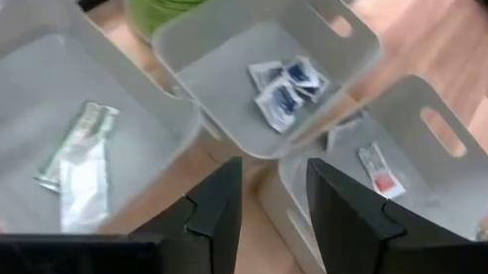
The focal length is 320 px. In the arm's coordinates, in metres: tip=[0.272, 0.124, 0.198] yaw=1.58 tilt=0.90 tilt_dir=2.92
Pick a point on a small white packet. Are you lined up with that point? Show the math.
Small white packet: at (280, 102)
Going straight down, the gripper lands at: (196, 252)
Gap right in the picture ~ 0.072 m
Gap up in the picture ~ 0.147 m
Picture right, in the arm's axes = (cos(yaw), sin(yaw)) = (cos(1.58), sin(1.58)) = (-0.009, 1.000)
Picture up, in the arm's axes = (-sin(yaw), cos(yaw)) = (-1.000, -0.009)
Move = gap right * picture right + gap up * picture up = 0.072 * (-0.009, 1.000) + 0.147 * (-1.000, -0.009) = (-0.148, 0.071) m
Goal = tip + move = (0.272, 0.124) + (-0.148, 0.071) = (0.124, 0.195) m
Length of the move = sqrt((-0.148)**2 + 0.071**2) = 0.164 m
Lined up (within 0.02 m)? 0.164 >= 0.02, so no
